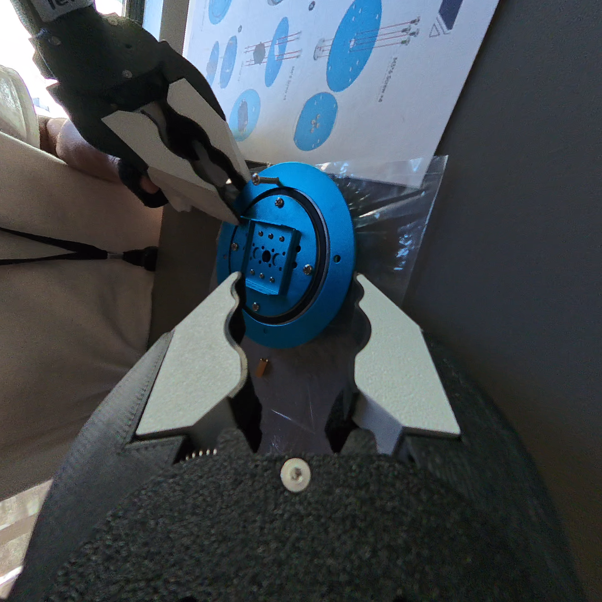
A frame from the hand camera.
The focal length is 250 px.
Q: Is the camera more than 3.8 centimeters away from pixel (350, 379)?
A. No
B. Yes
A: B. Yes
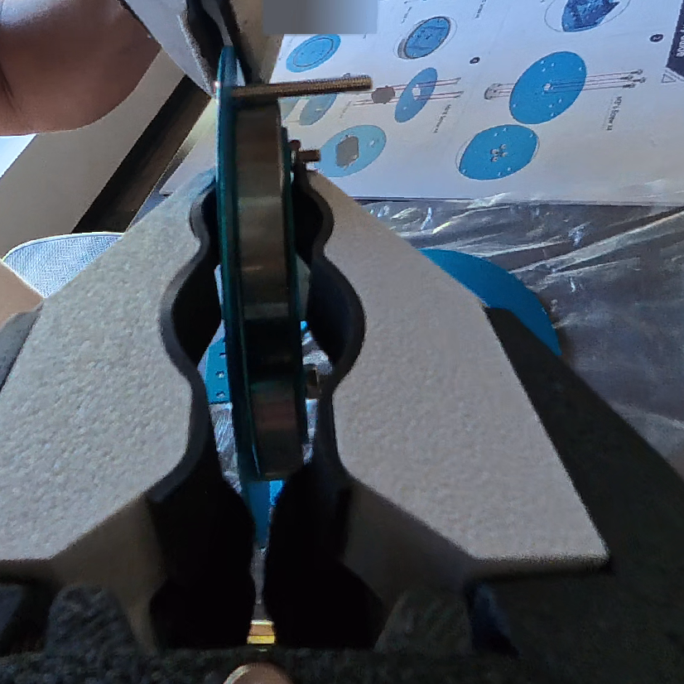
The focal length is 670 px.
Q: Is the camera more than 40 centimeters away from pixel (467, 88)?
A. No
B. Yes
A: A. No
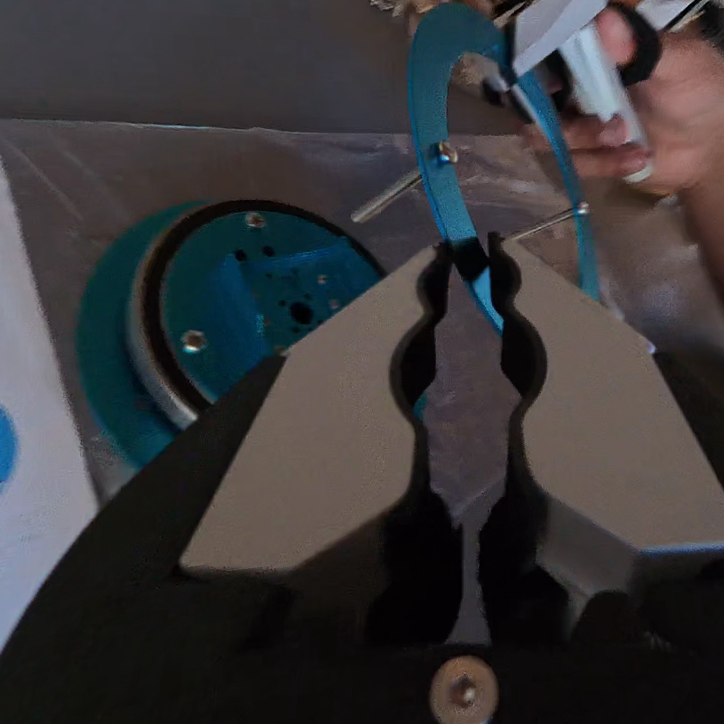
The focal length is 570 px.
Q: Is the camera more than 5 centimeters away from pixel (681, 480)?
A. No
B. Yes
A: B. Yes
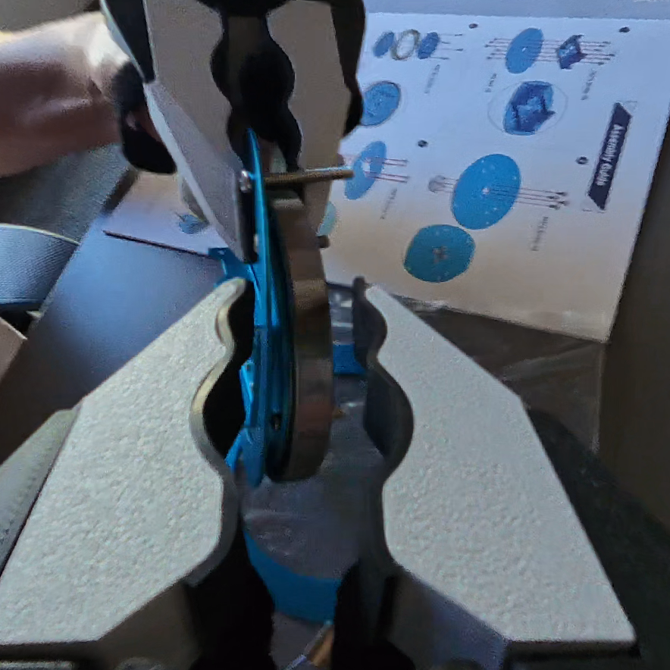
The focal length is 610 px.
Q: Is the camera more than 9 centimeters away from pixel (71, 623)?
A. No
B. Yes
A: A. No
